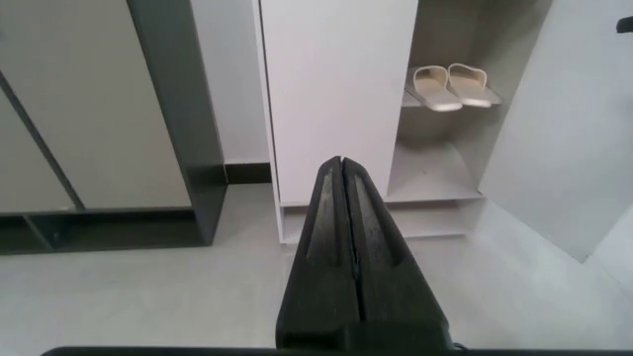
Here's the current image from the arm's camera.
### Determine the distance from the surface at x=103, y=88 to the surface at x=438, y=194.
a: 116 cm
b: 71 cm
b

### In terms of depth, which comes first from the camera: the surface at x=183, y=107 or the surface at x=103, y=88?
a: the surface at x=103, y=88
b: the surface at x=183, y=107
a

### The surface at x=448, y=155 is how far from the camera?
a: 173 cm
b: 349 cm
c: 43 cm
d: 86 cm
d

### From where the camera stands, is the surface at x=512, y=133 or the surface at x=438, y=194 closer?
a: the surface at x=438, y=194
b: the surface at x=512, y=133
b

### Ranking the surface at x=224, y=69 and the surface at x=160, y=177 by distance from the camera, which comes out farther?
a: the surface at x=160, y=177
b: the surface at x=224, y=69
b

